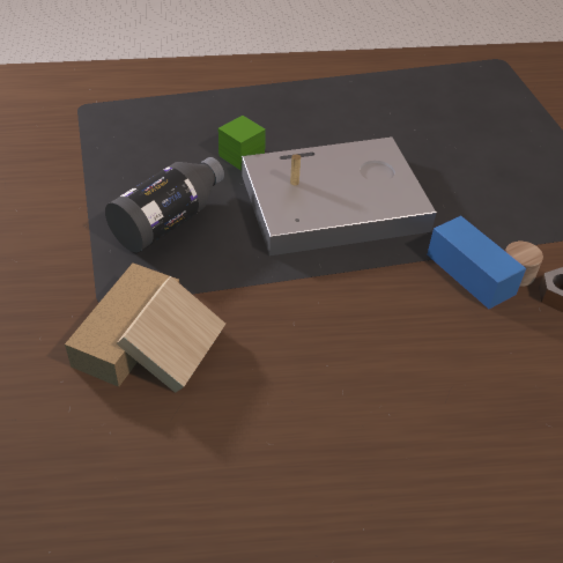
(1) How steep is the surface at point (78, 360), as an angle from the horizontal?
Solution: Approximately 90 degrees
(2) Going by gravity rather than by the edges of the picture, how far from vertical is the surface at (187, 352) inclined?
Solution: Approximately 56 degrees
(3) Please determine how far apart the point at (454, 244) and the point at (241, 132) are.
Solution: Approximately 0.29 m
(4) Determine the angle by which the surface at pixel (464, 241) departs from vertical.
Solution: Approximately 90 degrees
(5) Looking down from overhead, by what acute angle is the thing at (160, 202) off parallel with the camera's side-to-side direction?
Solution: Approximately 49 degrees
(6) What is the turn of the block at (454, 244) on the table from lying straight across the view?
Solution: Approximately 56 degrees
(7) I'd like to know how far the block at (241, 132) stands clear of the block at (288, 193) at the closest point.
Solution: Approximately 0.01 m
